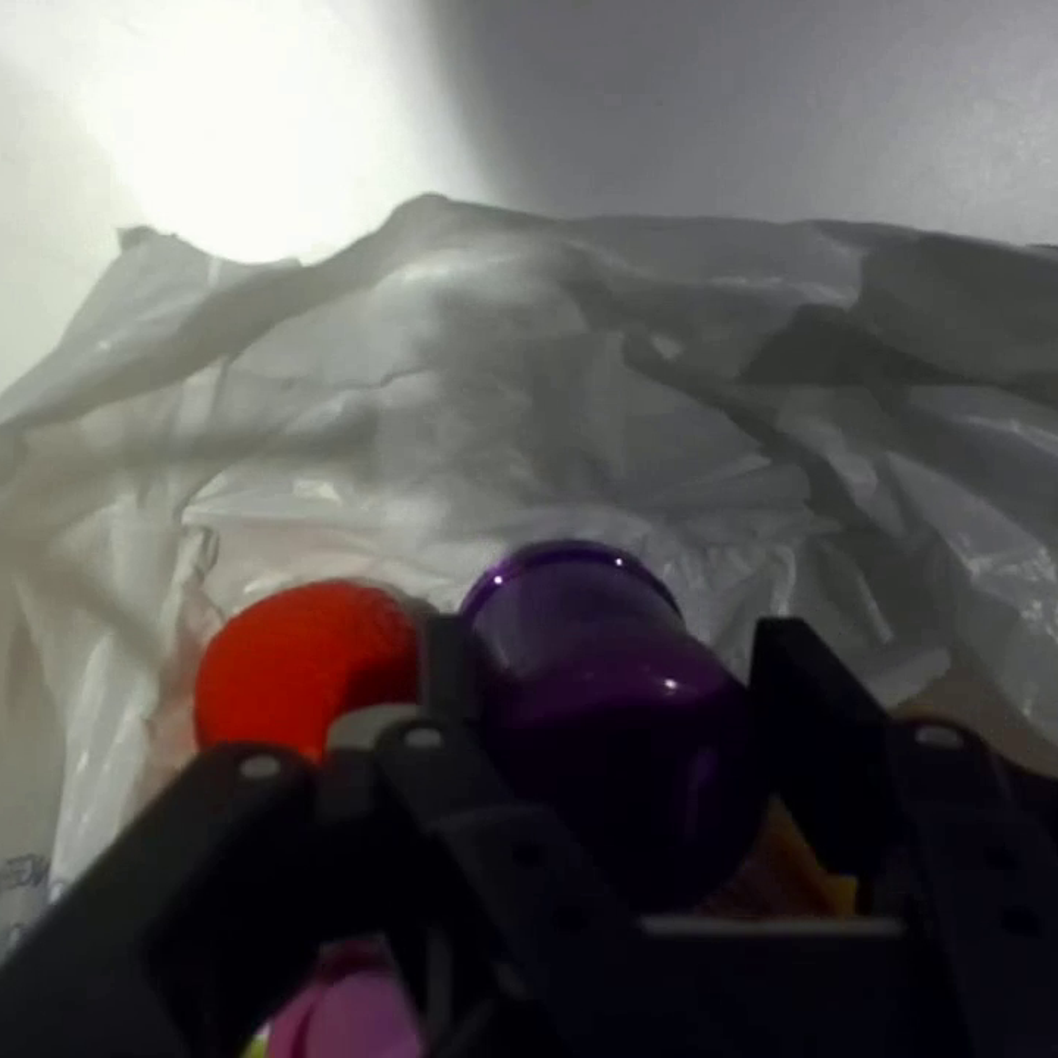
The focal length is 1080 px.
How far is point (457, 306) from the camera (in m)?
0.169
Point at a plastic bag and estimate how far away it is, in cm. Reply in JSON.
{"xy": [980, 450], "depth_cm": 16.8}
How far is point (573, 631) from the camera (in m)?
0.161
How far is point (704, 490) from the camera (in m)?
0.195
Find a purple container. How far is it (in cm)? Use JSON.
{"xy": [622, 725], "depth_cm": 15.1}
